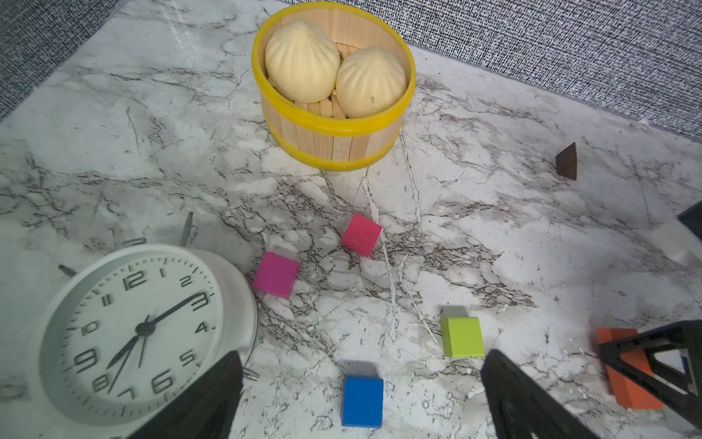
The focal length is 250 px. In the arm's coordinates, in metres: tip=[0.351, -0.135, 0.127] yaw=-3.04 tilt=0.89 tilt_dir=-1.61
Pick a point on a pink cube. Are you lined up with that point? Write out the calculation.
Pink cube: at (276, 275)
Going straight down, the gripper lands at: (334, 352)
Error right in the picture ≈ -0.052 m
Error up in the picture ≈ 0.057 m
Picture right, in the arm's axes = (cos(yaw), sin(yaw)) = (cos(-3.04), sin(-3.04)) = (-0.995, -0.101)
Picture up, in the arm's axes = (-sin(yaw), cos(yaw)) = (0.101, -0.995)
Move = error right × picture right + error up × picture up = -0.052 × (-0.995, -0.101) + 0.057 × (0.101, -0.995) = (0.057, -0.051) m
Target = tip + move = (0.351, -0.135) + (0.057, -0.051) = (0.408, -0.186) m
Distance to move = √(0.057² + (-0.051)²) = 0.076 m
Lined up (within 0.02 m)? 0.076 ≥ 0.02, so no
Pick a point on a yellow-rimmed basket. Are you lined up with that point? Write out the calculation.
Yellow-rimmed basket: at (332, 142)
Going straight down, the gripper lands at: (334, 352)
Error right in the picture ≈ -0.010 m
Error up in the picture ≈ 0.169 m
Picture right, in the arm's axes = (cos(yaw), sin(yaw)) = (cos(-3.04), sin(-3.04)) = (-0.995, -0.101)
Picture up, in the arm's axes = (-sin(yaw), cos(yaw)) = (0.101, -0.995)
Move = error right × picture right + error up × picture up = -0.010 × (-0.995, -0.101) + 0.169 × (0.101, -0.995) = (0.027, -0.167) m
Target = tip + move = (0.351, -0.135) + (0.027, -0.167) = (0.378, -0.302) m
Distance to move = √(0.027² + (-0.167)²) = 0.169 m
Lined up (within 0.02 m)? 0.169 ≥ 0.02, so no
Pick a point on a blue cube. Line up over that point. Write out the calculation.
Blue cube: at (362, 412)
Going straight down, the gripper lands at: (334, 352)
Error right in the picture ≈ 0.020 m
Error up in the picture ≈ -0.037 m
Picture right, in the arm's axes = (cos(yaw), sin(yaw)) = (cos(-3.04), sin(-3.04)) = (-0.995, -0.101)
Picture up, in the arm's axes = (-sin(yaw), cos(yaw)) = (0.101, -0.995)
Move = error right × picture right + error up × picture up = 0.020 × (-0.995, -0.101) + (-0.037) × (0.101, -0.995) = (-0.024, 0.035) m
Target = tip + move = (0.351, -0.135) + (-0.024, 0.035) = (0.327, -0.100) m
Distance to move = √((-0.024)² + 0.035²) = 0.042 m
Lined up before moving (within 0.02 m)? 0.042 ≥ 0.02, so no
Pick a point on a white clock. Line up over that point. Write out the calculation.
White clock: at (144, 319)
Going straight down, the gripper lands at: (334, 352)
Error right in the picture ≈ -0.126 m
Error up in the picture ≈ 0.022 m
Picture right, in the arm's axes = (cos(yaw), sin(yaw)) = (cos(-3.04), sin(-3.04)) = (-0.995, -0.101)
Picture up, in the arm's axes = (-sin(yaw), cos(yaw)) = (0.101, -0.995)
Move = error right × picture right + error up × picture up = -0.126 × (-0.995, -0.101) + 0.022 × (0.101, -0.995) = (0.128, -0.009) m
Target = tip + move = (0.351, -0.135) + (0.128, -0.009) = (0.479, -0.144) m
Distance to move = √(0.128² + (-0.009)²) = 0.128 m
Lined up before moving (within 0.02 m)? 0.128 ≥ 0.02, so no
